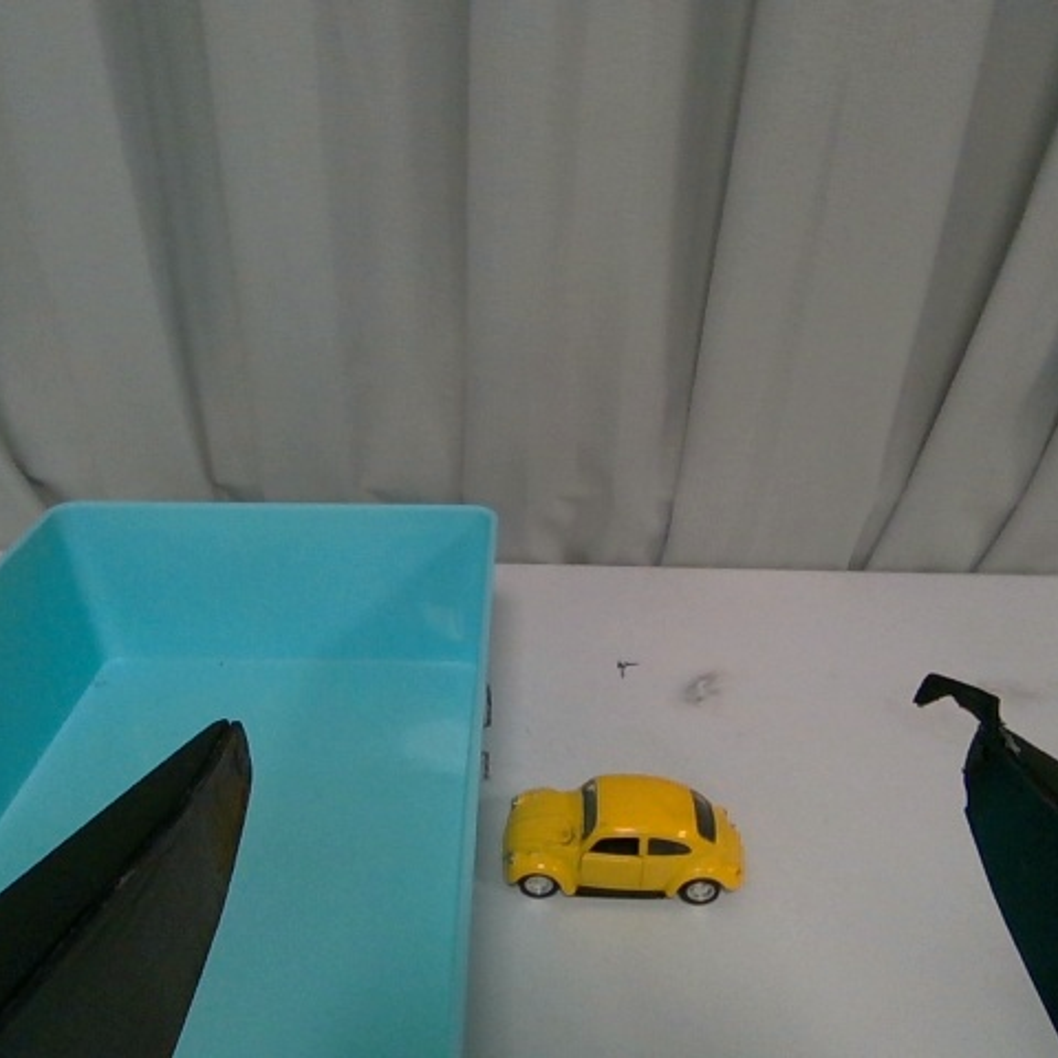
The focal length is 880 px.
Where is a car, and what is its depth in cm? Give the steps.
Pixel: (627, 836)
Opposite edges: (505, 834), (741, 840)
Span in the image = √((741 - 505)² + (840 - 834)²) = 236 px
Real span ≈ 10.2 cm
Distance = focal length · real span / span in the image = 880 · 10.2 / 236 = 38.0 cm
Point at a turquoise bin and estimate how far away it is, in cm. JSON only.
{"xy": [137, 622], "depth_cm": 50.6}
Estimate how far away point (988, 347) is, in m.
0.498
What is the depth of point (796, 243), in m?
0.461
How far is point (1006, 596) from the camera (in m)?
0.588
